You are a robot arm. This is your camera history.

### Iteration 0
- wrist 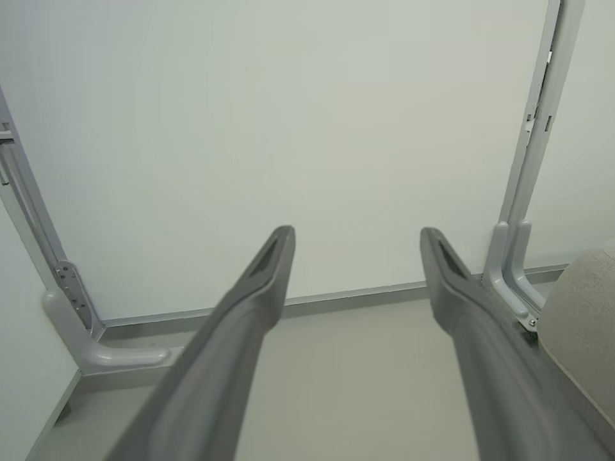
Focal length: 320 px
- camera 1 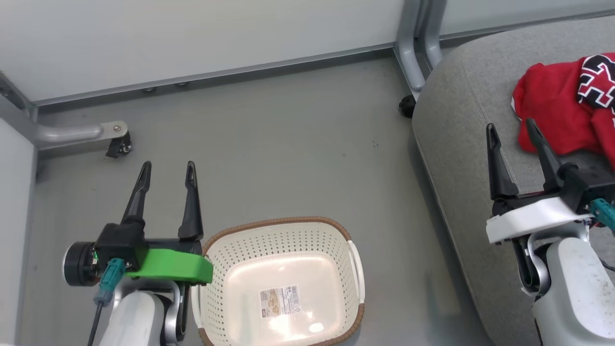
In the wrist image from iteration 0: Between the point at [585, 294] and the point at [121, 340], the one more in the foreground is the point at [585, 294].

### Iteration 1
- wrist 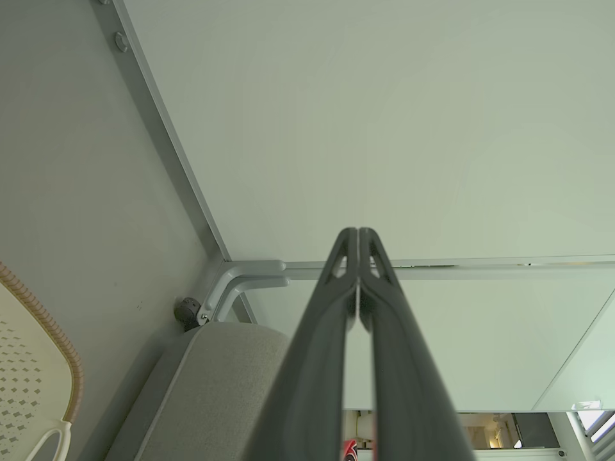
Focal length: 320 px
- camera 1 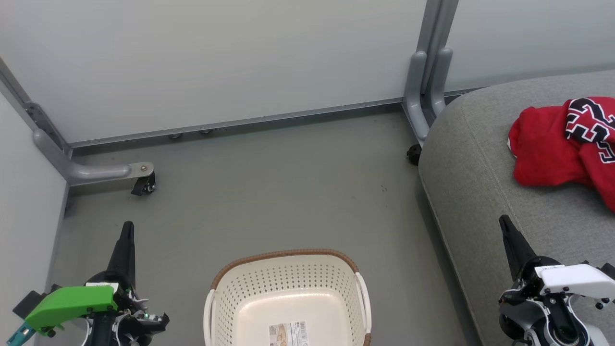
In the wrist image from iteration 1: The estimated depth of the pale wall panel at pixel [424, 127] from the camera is 589 millimetres.
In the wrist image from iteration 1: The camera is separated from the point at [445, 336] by 1000 millimetres.
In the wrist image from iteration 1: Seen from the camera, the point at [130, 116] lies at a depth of 655 millimetres.
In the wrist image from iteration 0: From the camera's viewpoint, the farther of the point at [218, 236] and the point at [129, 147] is the point at [218, 236].
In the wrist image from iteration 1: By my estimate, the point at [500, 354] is 1025 millimetres from the camera.
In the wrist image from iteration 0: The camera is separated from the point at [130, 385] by 639 millimetres.
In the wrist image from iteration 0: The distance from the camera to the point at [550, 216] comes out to 703 millimetres.
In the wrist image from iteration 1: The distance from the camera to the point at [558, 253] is 721 millimetres.
